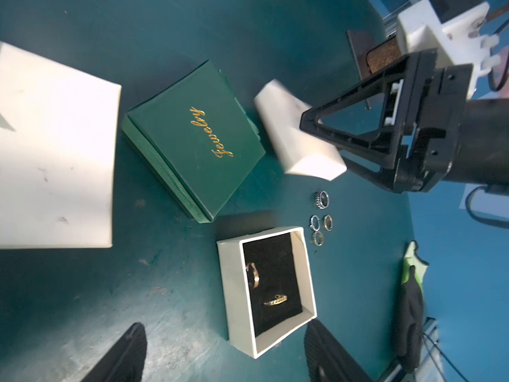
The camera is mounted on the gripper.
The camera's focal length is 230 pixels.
Within 4 cm, is the end effector aimed at the green Jewelry box at column 190, row 130? Reply YES or NO.

NO.

Give the two-axis move, ignoring depth, that centers the gripper on the white box at column 254, row 345. Use centimeters.

2.0 cm to the right and 8.5 cm down.

Range to the green Jewelry box at column 190, row 130 in centimeters?

15.6 cm.

Along the gripper's forward direction, how far do the fingertips have left to the white box at column 254, row 345 in centimeters?

4.0 cm.

